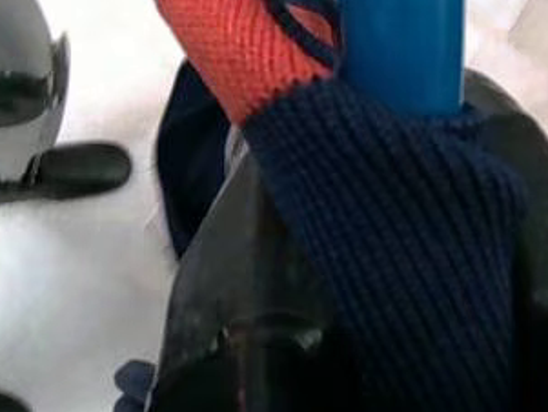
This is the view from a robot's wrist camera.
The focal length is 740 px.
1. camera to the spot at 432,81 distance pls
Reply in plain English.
The depth of the spot at 432,81 is 2.6 inches.
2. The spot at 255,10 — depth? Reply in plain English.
The picture puts the spot at 255,10 at a depth of 2.6 inches.
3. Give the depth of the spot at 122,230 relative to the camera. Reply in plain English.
The picture puts the spot at 122,230 at a depth of 36.6 inches.
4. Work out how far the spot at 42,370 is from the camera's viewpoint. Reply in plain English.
The camera is separated from the spot at 42,370 by 34.8 inches.
